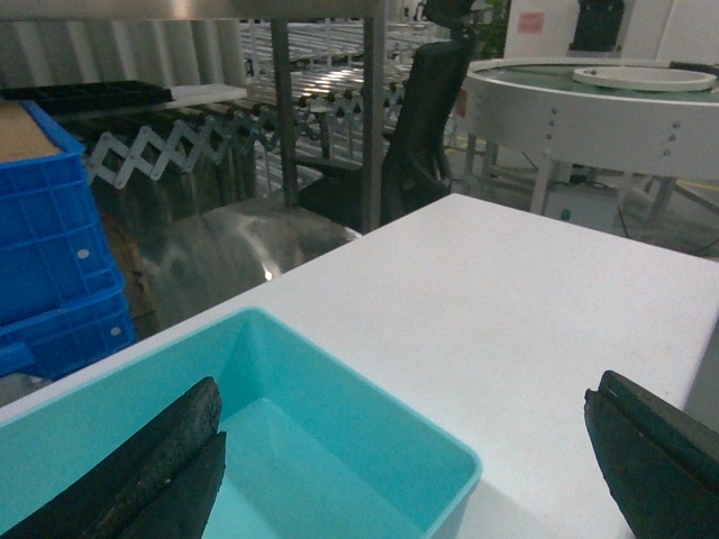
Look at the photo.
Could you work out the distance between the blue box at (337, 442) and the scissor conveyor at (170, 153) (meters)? 1.343 m
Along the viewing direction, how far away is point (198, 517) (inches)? 3.5 in
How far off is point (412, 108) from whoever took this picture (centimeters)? 128.5 cm
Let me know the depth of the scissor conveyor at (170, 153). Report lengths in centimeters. 143.8 cm
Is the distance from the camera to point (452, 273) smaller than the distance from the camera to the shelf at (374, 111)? yes
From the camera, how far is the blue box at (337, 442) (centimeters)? 37.0 cm
